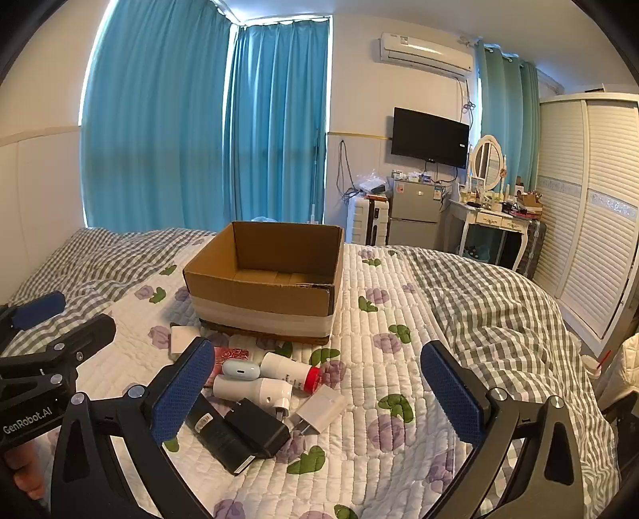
Is it the long black box at 217,432 or the pale blue earbud case at 239,368 that's farther from the camera?
Options: the long black box | the pale blue earbud case
the pale blue earbud case
Does the small white plug at 321,409 lie farther from the camera than the white floral quilt at 383,359?
Options: Yes | No
No
depth from camera for the open cardboard box at 263,295
Options: 0.029 metres | 0.064 metres | 0.304 metres | 0.139 metres
0.304 metres
Roughly how far is the red cap at 312,380 from the grey checked blanket at 491,303 in the actual scene?
Options: 0.308 metres | 0.638 metres
0.308 metres
Estimate the distance that separates the open cardboard box at 263,295 and the white cylinder at 251,389.
Options: 0.118 metres | 0.061 metres | 0.449 metres | 0.230 metres
0.118 metres
For this image, determine the depth of the dressing table at 491,223.
Options: 7.667 metres | 16.786 metres | 3.502 metres | 1.599 metres
1.599 metres
If I'm looking through this camera, how far away is the spot at 316,343?
Options: 0.351 metres | 0.625 metres | 0.197 metres | 0.111 metres
0.351 metres
